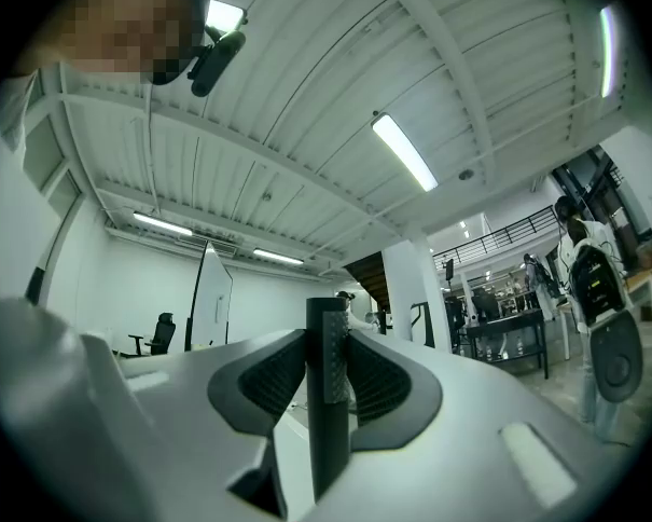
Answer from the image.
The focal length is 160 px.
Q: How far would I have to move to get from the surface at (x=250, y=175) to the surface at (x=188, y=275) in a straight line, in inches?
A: 122.0 in
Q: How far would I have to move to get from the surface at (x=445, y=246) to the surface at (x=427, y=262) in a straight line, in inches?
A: 215.7 in
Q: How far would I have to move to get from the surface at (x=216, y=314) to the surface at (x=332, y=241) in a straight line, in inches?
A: 93.0 in
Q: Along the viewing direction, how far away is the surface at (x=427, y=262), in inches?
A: 98.1 in
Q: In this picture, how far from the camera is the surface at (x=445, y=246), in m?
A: 6.422 m
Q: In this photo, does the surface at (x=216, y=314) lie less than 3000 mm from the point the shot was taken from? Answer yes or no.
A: yes
